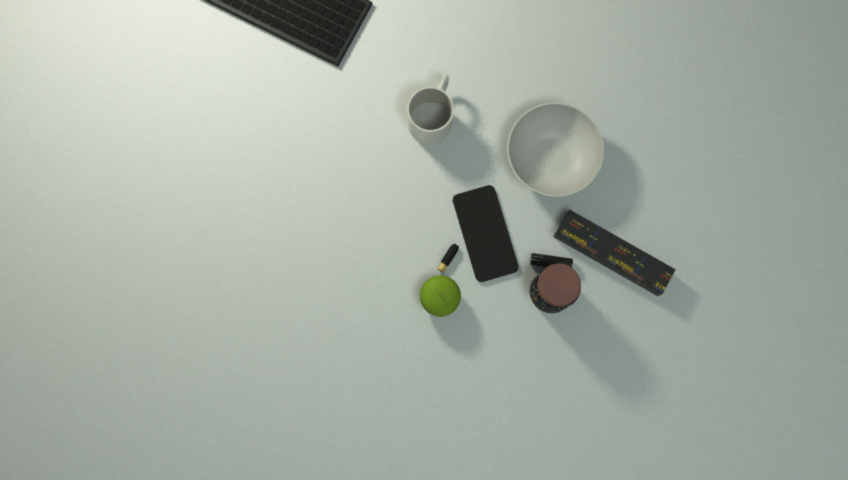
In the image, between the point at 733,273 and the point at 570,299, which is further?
the point at 733,273

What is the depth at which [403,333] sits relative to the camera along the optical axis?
5.469ft

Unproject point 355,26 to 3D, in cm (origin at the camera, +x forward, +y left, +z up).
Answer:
(173.7, 11.9, 37.2)

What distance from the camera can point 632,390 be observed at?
165.4 cm

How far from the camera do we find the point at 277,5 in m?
1.743

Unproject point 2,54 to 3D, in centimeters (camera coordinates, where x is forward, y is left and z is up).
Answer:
(174.1, 73.6, 32.4)

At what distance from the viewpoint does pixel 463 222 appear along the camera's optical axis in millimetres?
1689

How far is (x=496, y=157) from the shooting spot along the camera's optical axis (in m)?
1.715

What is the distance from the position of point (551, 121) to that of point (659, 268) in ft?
1.011

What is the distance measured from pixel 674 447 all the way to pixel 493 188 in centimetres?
52.3

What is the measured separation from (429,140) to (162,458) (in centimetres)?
68.7

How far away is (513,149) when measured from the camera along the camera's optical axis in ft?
5.535

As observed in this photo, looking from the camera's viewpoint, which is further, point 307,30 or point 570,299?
point 307,30

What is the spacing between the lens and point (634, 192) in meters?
1.707

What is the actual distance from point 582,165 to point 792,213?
0.368 m

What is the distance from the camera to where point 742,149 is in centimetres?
171.9

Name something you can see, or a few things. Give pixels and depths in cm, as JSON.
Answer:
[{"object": "phone", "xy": [485, 233], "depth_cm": 168.6}, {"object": "plug", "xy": [448, 257], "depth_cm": 167.2}]
